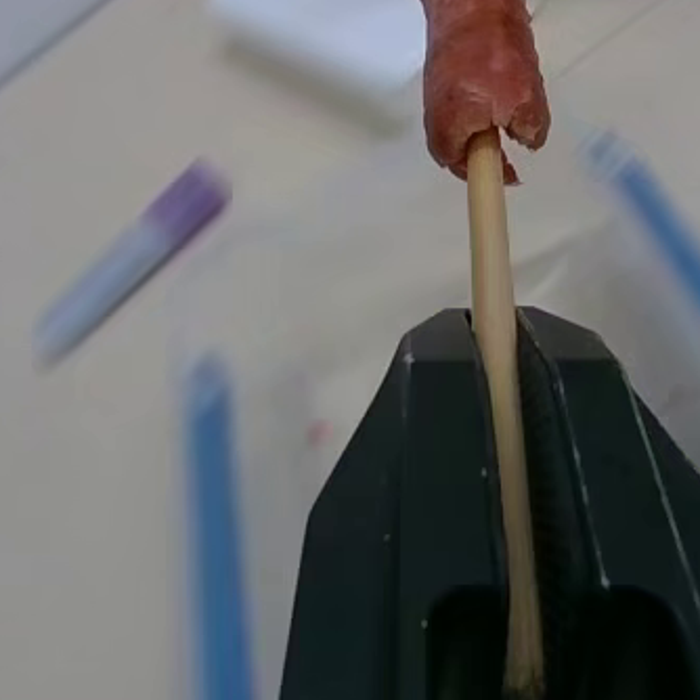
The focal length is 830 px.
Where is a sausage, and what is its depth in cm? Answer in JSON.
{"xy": [483, 68], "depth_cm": 11.6}
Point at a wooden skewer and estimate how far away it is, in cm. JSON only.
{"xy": [491, 271], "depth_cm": 9.3}
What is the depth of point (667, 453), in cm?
6.8
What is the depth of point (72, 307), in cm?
39.1
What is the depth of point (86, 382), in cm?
36.7
